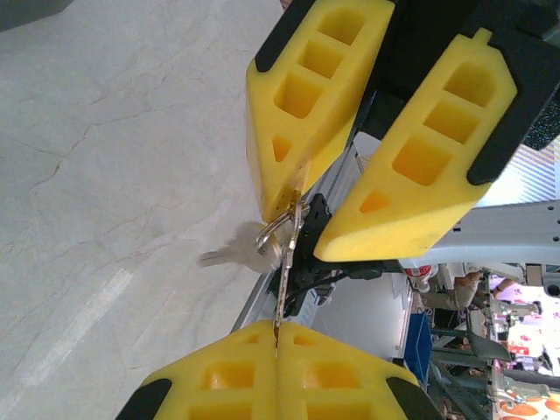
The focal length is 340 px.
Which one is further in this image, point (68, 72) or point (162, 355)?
point (162, 355)

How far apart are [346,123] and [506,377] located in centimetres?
304.0

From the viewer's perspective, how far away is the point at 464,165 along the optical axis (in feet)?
0.25

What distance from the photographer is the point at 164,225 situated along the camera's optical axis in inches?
12.61

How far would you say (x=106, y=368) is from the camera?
26.3 cm

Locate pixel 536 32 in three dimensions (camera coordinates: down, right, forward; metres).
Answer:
(-0.044, 0.064, 0.083)

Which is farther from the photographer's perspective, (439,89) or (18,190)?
(18,190)

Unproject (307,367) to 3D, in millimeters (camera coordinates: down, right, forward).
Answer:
(31, 7, 68)

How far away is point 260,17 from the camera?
0.49 m

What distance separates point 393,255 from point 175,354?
0.29 metres

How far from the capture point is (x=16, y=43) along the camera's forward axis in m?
0.23

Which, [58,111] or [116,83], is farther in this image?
[116,83]

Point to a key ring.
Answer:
[273,234]

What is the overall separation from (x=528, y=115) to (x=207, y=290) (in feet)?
1.06

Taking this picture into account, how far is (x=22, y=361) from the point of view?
21.9cm

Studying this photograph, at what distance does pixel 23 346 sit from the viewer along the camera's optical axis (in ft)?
0.72

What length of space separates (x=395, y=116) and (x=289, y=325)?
9.2cm

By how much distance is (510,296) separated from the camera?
3249 mm
